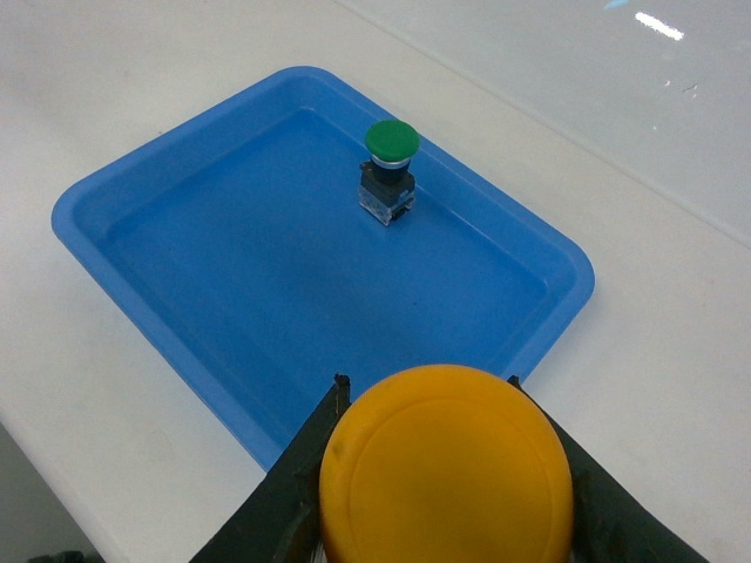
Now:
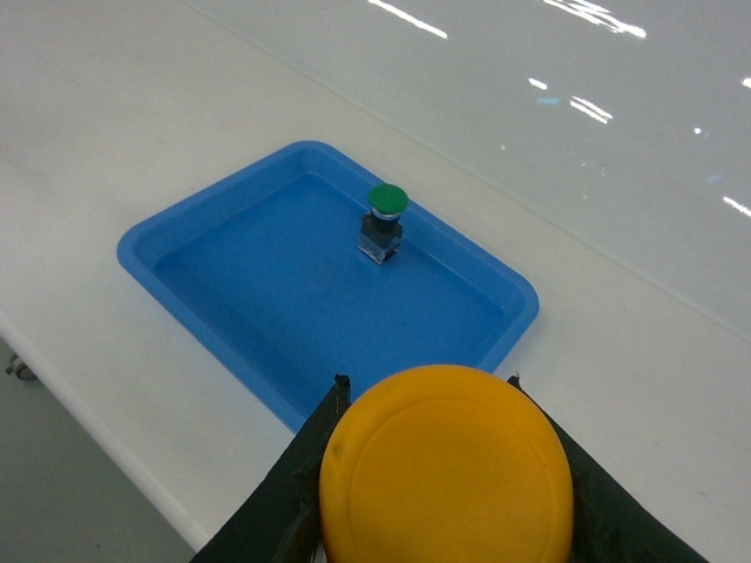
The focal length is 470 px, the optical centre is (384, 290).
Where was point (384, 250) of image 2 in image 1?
[390, 208]
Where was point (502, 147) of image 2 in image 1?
[552, 66]
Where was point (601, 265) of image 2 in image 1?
[678, 222]
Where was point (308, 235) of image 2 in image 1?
[298, 189]
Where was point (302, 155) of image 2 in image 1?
[294, 85]
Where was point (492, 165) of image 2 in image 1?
[537, 92]
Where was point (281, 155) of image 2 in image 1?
[264, 86]
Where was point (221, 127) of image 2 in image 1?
[198, 53]
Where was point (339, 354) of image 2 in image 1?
[330, 347]
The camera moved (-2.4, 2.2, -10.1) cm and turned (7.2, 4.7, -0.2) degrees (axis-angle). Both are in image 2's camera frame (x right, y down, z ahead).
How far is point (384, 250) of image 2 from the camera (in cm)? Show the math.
Same point in image 1: (390, 208)
Lens distortion: small
Corrected for the turn = (390, 208) rotated by (-7.2, -4.7, 0.2) degrees = (352, 268)
Parallax in x = 352 − 384 = -32 px
Pixels from centre = 352 − 384 = -32 px
Depth = (focal length × move right − pixels from centre × move ahead) ÷ parallax = (470 × (-2.4) − (-32) × (-10.1)) ÷ (-32) = (-1128 − 323.2) ÷ (-32) = -1451.2 ÷ (-32) = 45.4 cm
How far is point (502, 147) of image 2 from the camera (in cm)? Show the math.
Same point in image 1: (552, 66)
Lens distortion: small
Corrected for the turn = (552, 66) rotated by (-7.2, -4.7, 0.2) degrees = (503, 140)
Parallax in y = 140 − 147 = -7 px, too small to triangulate
Depth ≈ 58.5 cm
